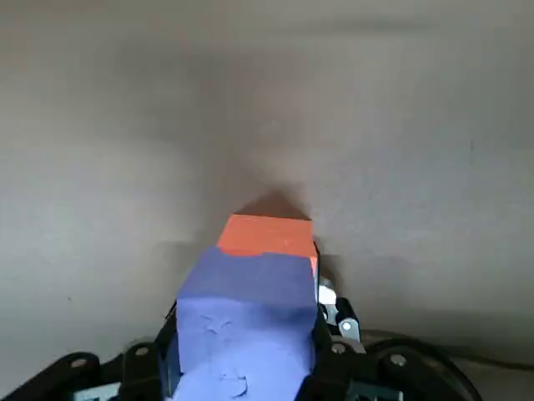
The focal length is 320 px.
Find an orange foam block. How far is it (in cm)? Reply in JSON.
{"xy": [249, 236], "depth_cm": 19.5}
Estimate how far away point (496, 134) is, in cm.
20.6
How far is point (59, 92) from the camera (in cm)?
22.2
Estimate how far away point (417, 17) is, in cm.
18.9
